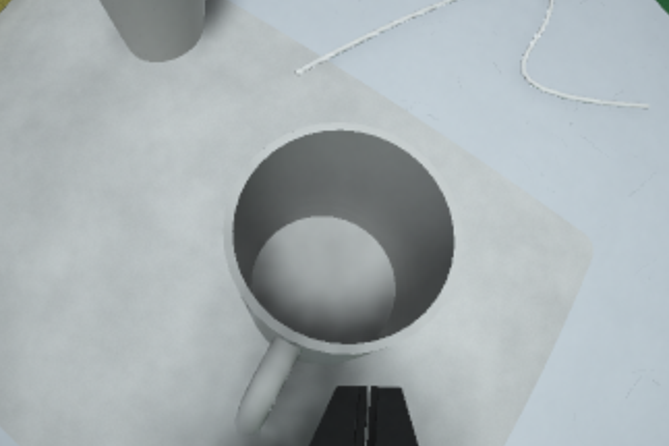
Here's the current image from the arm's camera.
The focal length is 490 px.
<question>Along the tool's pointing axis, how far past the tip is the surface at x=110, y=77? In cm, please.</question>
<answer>15.0 centimetres</answer>
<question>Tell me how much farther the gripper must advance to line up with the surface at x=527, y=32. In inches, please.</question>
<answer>9.6 inches</answer>
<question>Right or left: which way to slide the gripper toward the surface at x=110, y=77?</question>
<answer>Left</answer>
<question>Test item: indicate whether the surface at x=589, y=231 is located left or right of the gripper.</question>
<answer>Right</answer>
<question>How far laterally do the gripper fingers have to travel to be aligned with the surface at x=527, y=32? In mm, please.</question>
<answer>107 millimetres to the right</answer>
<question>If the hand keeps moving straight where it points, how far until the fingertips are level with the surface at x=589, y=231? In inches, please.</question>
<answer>6.3 inches</answer>
